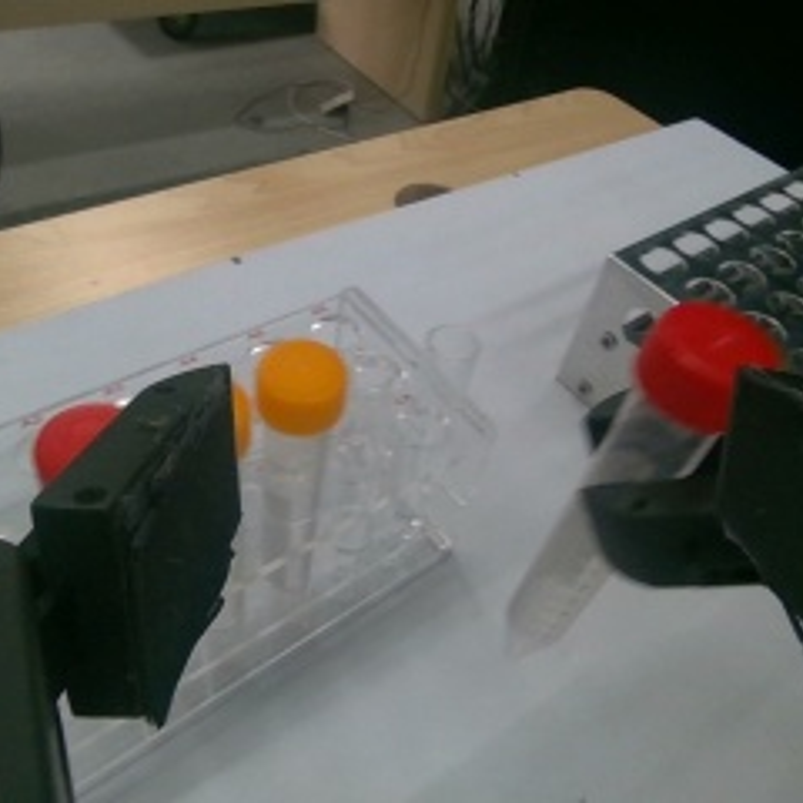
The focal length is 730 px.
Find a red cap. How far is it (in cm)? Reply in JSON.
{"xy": [707, 342], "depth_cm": 11.5}
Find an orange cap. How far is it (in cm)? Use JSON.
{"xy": [302, 366], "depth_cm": 16.2}
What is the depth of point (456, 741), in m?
0.23
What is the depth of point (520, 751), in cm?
23.2
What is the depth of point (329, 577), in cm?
23.7
